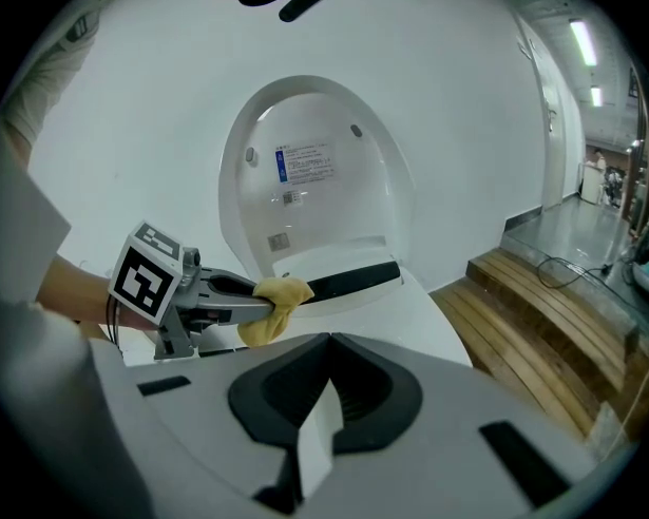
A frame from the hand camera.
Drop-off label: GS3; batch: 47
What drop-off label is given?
The drop-off label is GS3.
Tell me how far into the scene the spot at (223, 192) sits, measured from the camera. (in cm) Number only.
29.0
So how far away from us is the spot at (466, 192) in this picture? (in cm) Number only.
51.9
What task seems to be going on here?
Wiping a toilet with a cloth
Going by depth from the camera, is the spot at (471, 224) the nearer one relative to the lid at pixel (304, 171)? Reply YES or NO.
NO
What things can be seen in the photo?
A white toilet with its lid up, a yellow cloth held in a gripper, a black and white marker cube, wooden steps, cables and part of a person's arm.
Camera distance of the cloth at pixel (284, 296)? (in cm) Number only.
20.8
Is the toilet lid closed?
No, it is raised.
